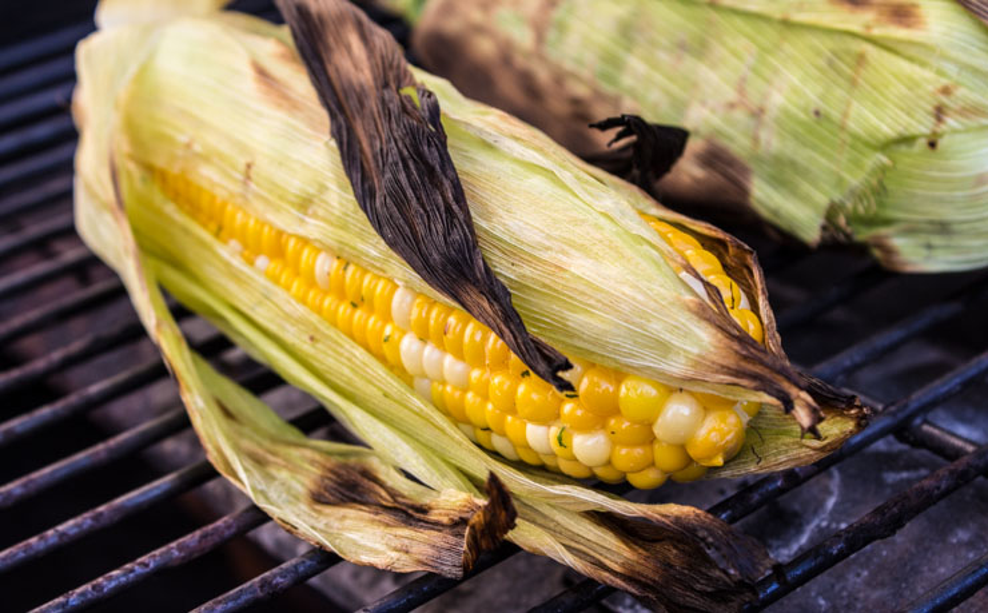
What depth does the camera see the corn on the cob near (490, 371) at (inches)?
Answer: 13
